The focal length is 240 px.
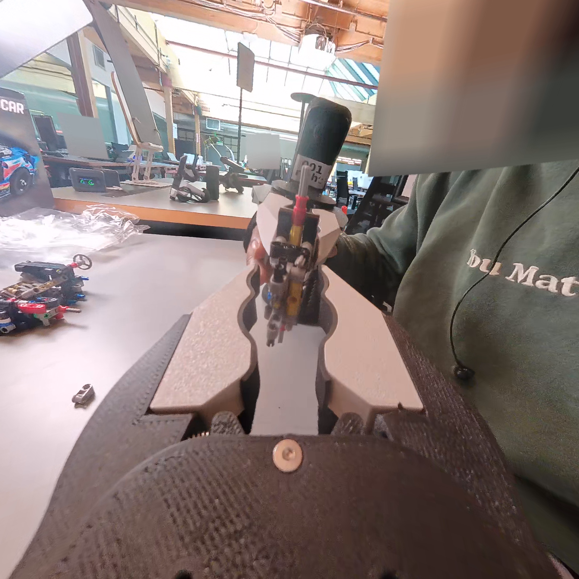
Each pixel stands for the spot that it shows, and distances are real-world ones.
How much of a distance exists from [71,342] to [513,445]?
1.295 feet

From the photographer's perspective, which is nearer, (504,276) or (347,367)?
(347,367)

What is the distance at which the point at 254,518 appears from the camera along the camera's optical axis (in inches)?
1.65

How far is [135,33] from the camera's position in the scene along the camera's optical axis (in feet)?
15.776

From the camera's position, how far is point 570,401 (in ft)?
0.479

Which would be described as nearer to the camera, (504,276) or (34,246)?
(504,276)

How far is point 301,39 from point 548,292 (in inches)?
227.76

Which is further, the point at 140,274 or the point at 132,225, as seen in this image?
the point at 132,225

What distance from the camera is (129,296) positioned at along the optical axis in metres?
0.354

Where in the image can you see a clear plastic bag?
(56, 225)

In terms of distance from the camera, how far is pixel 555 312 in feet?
0.520

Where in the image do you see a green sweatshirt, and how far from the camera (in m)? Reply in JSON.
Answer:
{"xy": [501, 282], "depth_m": 0.192}

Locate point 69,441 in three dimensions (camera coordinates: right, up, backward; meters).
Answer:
(-0.156, -0.108, -0.173)

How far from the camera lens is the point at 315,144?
0.250 metres

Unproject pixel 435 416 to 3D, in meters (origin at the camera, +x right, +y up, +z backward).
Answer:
(0.037, -0.032, -0.061)

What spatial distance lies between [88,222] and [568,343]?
27.75 inches

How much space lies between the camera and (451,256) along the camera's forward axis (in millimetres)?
248

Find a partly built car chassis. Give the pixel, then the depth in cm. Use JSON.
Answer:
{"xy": [40, 291], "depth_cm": 28.2}

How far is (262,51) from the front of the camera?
4810 millimetres

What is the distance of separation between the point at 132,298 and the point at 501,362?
421 millimetres
